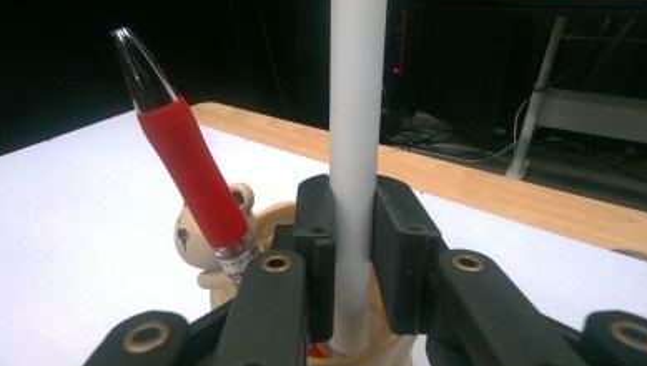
1. depth check: the white pen seen at (358, 108) beyond the spot at (133, 168)? True or false?
False.
2. Which is farther away in this picture, the red pen seen at (188, 172) or the spot at (473, 113)?
spot at (473, 113)
3. Compare the depth of the spot at (448, 82) and the spot at (260, 220); which is closer to the camera?
spot at (260, 220)
4. Can you estimate how far the spot at (133, 168) is from the red pen seen at (188, 172), in m? Just the number.
0.305
